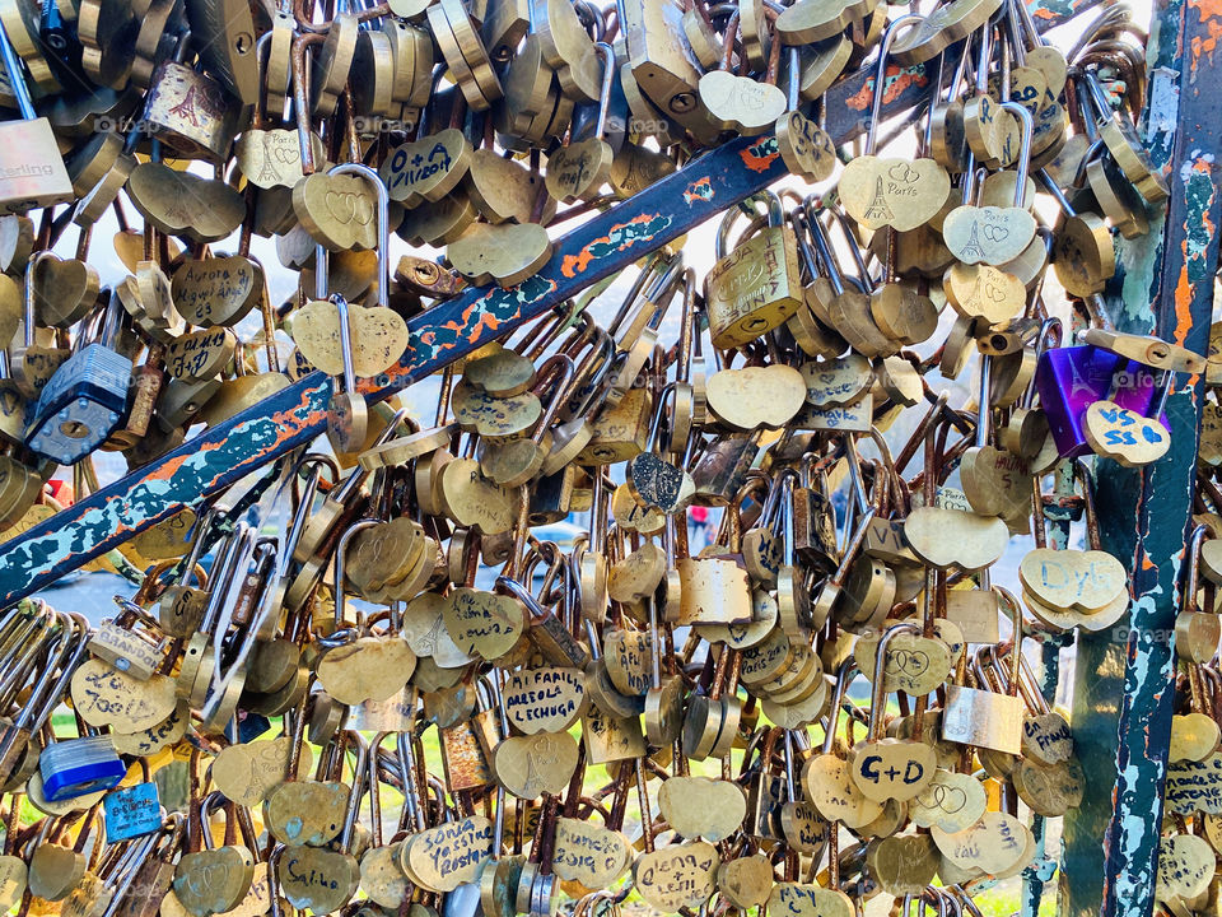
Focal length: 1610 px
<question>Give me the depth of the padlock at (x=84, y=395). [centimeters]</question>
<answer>60 centimeters.</answer>
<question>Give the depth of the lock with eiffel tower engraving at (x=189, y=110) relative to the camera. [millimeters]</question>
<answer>About 585 millimeters.</answer>
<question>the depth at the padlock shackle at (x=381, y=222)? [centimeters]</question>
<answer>I'd estimate 59 centimeters.</answer>
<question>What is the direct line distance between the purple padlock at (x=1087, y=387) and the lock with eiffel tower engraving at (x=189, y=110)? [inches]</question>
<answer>Just about 14 inches.</answer>
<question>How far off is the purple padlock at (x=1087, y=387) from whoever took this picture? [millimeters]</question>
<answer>617 millimeters from the camera.</answer>
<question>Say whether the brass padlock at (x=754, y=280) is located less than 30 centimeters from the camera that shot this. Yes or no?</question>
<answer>no</answer>
